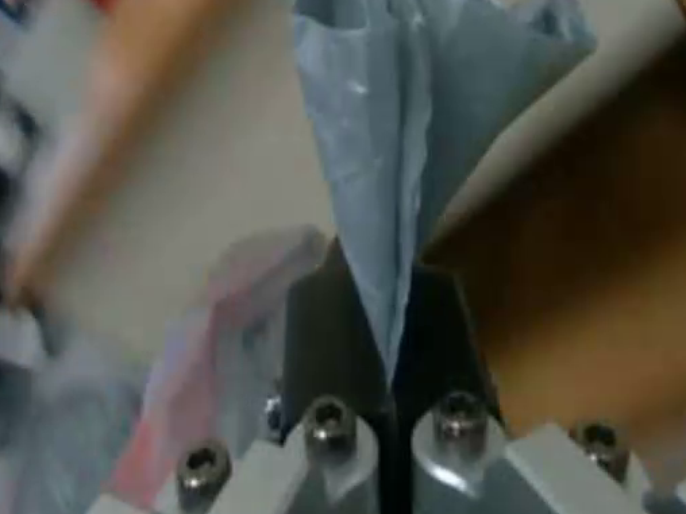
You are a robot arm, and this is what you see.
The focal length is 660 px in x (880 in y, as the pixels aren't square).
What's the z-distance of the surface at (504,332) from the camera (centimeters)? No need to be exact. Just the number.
58
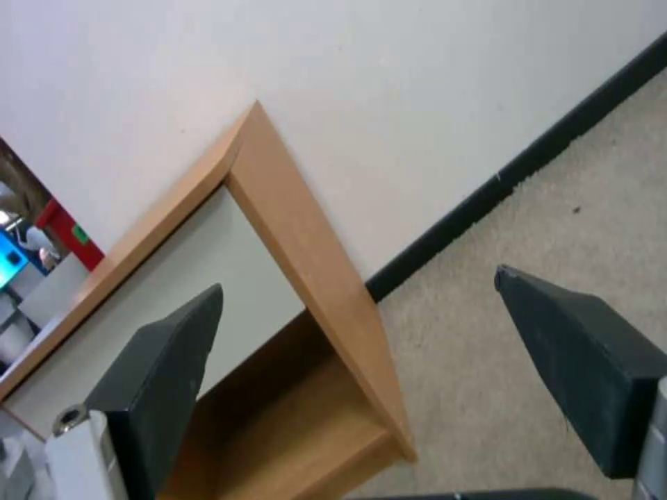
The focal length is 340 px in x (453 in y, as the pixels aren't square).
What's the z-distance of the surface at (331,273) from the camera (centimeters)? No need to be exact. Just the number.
57
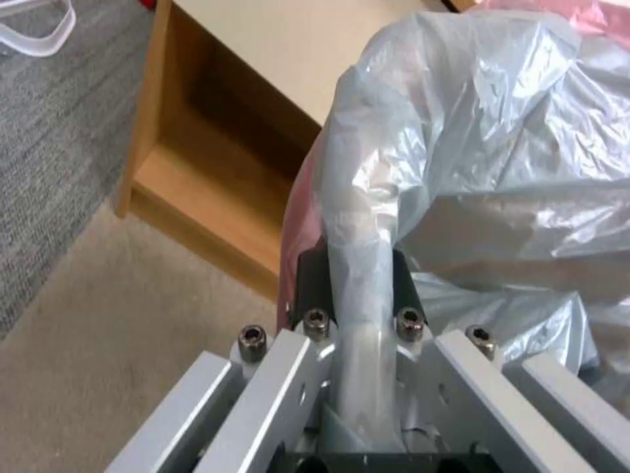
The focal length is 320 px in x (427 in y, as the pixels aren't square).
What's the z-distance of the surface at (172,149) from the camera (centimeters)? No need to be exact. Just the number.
50
